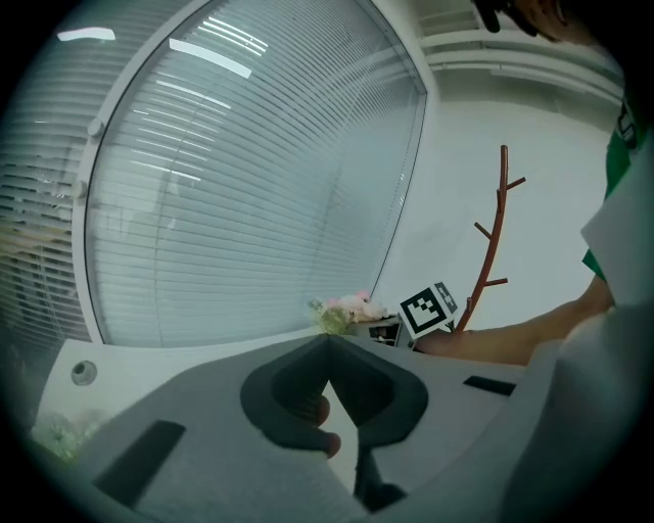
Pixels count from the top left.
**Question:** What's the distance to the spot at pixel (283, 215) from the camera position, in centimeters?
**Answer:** 38.2

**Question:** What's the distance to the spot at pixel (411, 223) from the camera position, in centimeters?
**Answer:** 78.3

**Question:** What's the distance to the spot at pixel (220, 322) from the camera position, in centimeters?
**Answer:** 34.6

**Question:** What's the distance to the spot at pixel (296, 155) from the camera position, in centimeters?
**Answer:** 34.5

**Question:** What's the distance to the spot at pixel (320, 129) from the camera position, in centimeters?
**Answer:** 35.4

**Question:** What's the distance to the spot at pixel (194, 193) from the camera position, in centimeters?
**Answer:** 23.5

